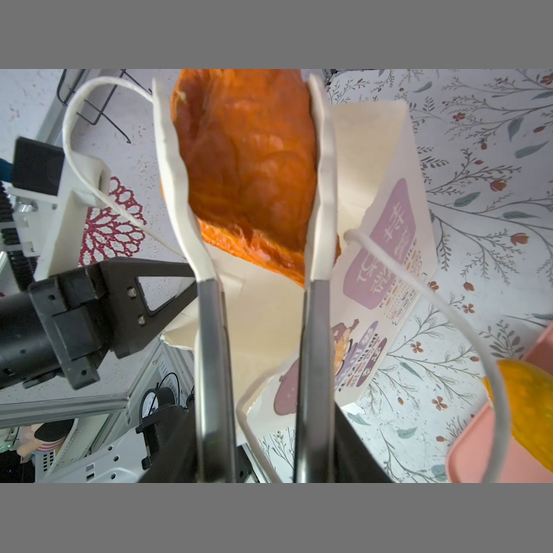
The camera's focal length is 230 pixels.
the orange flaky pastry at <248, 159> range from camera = 10cm.
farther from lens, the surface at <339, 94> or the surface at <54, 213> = The surface at <339, 94>.
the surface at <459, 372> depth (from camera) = 29cm.
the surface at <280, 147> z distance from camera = 9cm.
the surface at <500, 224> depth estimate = 31cm.
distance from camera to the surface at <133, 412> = 64cm.
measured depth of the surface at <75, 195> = 15cm.
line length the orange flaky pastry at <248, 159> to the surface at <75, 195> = 14cm.
